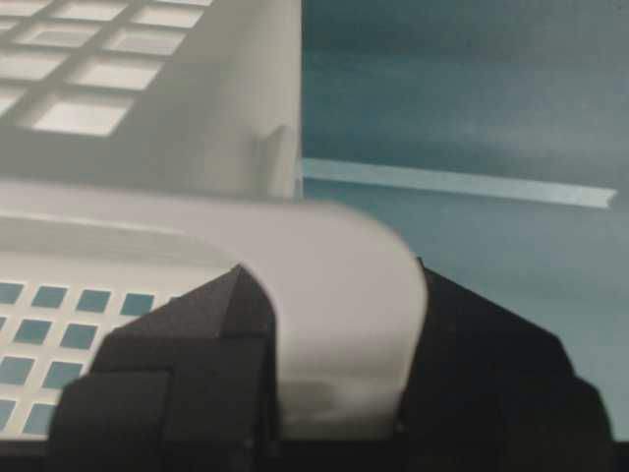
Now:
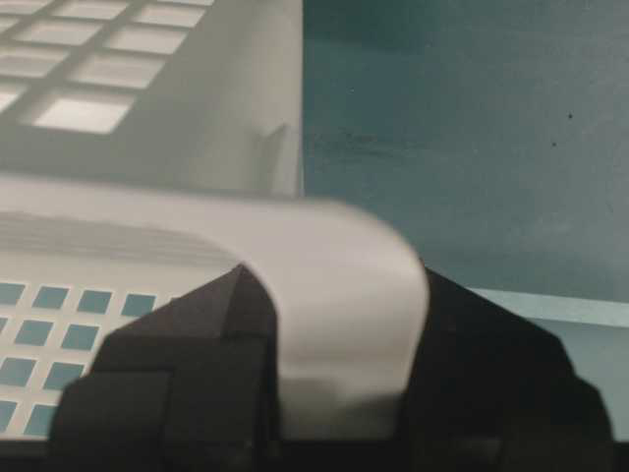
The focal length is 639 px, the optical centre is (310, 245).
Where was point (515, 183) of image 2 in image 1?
[420, 88]
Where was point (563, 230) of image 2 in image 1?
[453, 122]
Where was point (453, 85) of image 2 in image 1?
[378, 20]
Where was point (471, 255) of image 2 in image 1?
[396, 141]
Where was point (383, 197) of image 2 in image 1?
[338, 98]
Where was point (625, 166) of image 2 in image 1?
[486, 76]
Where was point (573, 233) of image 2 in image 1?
[459, 124]
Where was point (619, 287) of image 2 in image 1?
[493, 166]
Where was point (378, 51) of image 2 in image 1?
out of view
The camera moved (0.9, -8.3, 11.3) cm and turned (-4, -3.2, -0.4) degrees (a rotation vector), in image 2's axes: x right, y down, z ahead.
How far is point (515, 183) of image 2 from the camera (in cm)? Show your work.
Match in image 1: (420, 88)
Lens distortion: small
Without the rotation = (420, 88) rotated by (4, 3.2, 0.4) degrees = (461, 39)
Parallax in y = 39 − 183 = -144 px
Pixels from centre = 39 − 245 = -206 px
Depth = (focal length × move down − pixels from centre × move ahead) ÷ parallax = (639 × (-8.3) − (-206) × 11.3) ÷ (-144) = (-5303.7 − (-2327.8)) ÷ (-144) = -2975.9 ÷ (-144) = 20.7 cm
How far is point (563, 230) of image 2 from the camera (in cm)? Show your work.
Match in image 1: (453, 122)
Lens distortion: small
Without the rotation = (453, 122) rotated by (4, 3.2, 0.4) degrees = (495, 74)
Parallax in y = 74 − 230 = -156 px
Pixels from centre = 74 − 245 = -171 px
Depth = (focal length × move down − pixels from centre × move ahead) ÷ parallax = (639 × (-8.3) − (-171) × 11.3) ÷ (-156) = (-5303.7 − (-1932.3)) ÷ (-156) = -3371.4 ÷ (-156) = 21.6 cm
